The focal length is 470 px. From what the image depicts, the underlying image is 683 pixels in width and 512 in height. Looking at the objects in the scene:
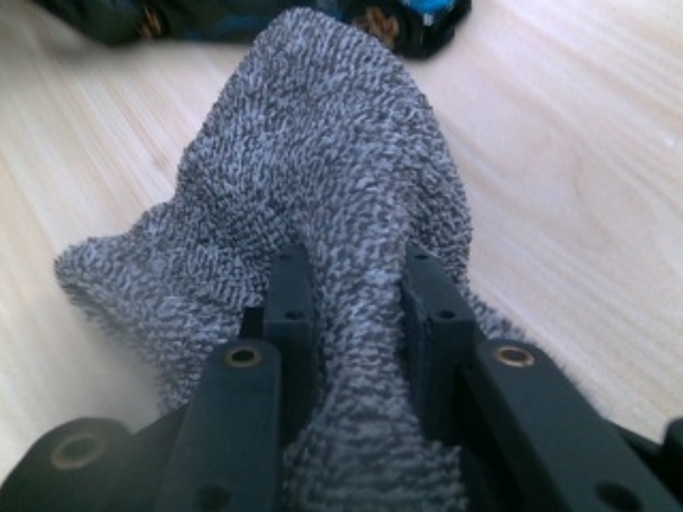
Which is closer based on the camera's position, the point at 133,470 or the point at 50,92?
the point at 133,470

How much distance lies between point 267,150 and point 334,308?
0.131 ft

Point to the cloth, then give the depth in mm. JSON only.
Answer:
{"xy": [338, 161], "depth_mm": 94}

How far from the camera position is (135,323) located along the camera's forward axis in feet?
0.296

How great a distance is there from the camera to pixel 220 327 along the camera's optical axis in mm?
87

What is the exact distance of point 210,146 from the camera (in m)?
0.103

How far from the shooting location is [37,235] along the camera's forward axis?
0.140m

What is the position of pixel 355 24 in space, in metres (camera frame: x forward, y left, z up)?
(0.160, -0.005, 0.080)

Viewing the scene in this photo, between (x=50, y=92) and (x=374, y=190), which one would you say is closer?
(x=374, y=190)

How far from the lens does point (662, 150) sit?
0.493 feet

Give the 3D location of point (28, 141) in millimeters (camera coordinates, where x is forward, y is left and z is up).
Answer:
(158, 113, 41)

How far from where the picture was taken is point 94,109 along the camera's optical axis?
0.165 m

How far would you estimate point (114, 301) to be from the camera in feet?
0.303

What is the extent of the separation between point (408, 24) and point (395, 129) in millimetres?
80

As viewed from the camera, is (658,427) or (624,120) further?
(624,120)

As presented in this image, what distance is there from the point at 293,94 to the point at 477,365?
2.74 inches

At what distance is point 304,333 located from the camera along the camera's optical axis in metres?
0.071

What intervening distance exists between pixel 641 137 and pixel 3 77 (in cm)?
23.2
